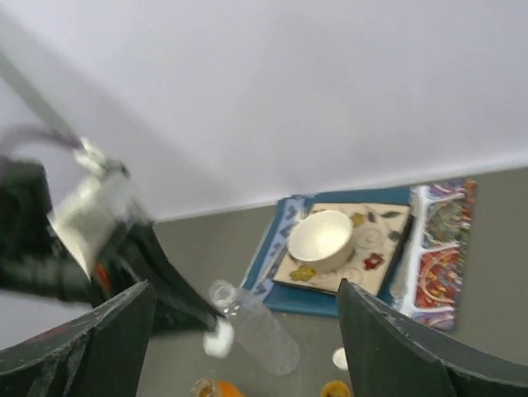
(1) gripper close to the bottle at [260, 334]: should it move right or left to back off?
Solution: left
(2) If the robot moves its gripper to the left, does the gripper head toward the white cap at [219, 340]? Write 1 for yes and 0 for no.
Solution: 1
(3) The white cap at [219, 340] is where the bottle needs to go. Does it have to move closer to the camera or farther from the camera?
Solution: closer
